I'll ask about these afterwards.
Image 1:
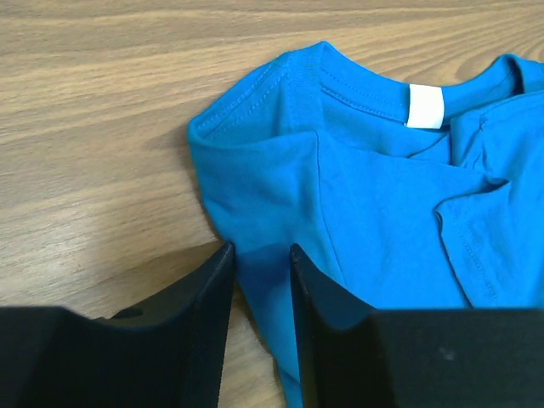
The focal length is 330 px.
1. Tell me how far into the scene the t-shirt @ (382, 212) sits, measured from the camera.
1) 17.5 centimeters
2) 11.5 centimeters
1
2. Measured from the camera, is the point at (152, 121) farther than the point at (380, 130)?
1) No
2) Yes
1
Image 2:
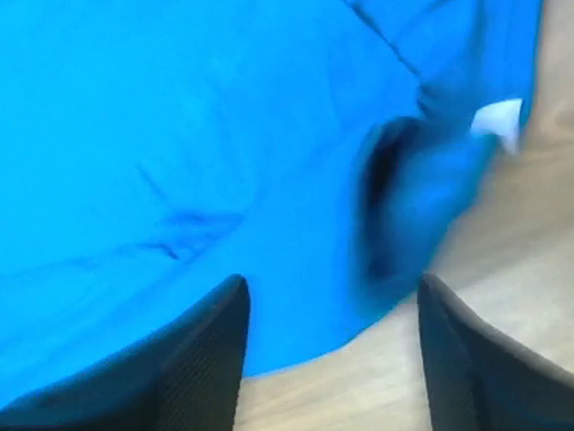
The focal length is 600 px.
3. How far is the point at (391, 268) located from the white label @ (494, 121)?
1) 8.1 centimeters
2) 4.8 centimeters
1
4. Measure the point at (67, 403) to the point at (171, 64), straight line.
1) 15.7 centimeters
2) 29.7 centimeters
2
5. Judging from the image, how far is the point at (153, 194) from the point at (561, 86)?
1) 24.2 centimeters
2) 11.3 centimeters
1
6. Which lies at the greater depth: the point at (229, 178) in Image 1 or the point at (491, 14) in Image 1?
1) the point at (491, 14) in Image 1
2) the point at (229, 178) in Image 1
1
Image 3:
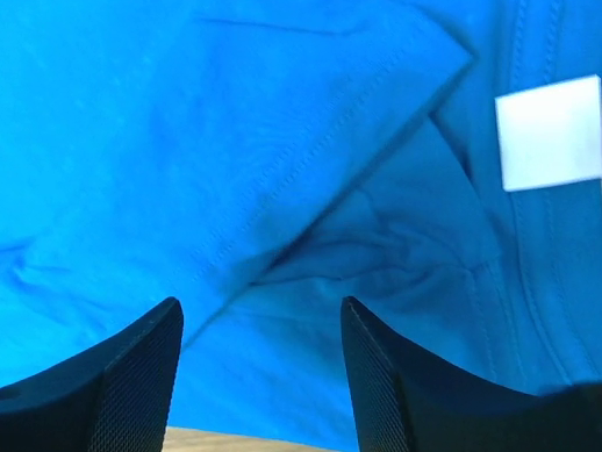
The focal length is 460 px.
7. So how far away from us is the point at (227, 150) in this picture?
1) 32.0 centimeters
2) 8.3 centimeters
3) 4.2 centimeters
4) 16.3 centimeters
4
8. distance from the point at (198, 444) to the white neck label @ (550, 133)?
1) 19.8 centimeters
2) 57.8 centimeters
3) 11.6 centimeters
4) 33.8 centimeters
1
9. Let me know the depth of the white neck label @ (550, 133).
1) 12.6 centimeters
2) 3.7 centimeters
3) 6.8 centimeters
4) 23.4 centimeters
1
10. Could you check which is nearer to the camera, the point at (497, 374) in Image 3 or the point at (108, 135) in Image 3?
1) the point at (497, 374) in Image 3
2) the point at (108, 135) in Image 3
1
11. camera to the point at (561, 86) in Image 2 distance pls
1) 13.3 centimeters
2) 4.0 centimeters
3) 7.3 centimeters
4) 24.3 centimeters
4
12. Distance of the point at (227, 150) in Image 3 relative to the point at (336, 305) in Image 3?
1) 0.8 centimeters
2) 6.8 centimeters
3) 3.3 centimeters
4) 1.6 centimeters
2
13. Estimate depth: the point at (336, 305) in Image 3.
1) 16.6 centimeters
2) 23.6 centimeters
1
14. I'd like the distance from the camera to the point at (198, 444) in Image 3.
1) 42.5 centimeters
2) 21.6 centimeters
2
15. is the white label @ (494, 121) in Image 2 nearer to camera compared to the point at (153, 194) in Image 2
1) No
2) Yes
2
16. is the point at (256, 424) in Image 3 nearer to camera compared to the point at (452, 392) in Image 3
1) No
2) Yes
1
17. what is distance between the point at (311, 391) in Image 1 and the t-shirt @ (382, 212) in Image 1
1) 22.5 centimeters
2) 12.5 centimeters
2
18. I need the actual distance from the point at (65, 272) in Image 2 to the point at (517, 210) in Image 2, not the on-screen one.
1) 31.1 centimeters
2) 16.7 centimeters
1
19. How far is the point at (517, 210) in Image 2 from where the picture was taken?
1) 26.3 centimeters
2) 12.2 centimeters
1
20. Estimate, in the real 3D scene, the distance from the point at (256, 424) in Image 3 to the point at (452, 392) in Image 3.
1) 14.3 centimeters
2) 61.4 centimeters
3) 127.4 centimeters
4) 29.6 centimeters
1
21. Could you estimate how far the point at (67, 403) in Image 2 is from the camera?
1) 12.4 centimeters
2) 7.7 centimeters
2
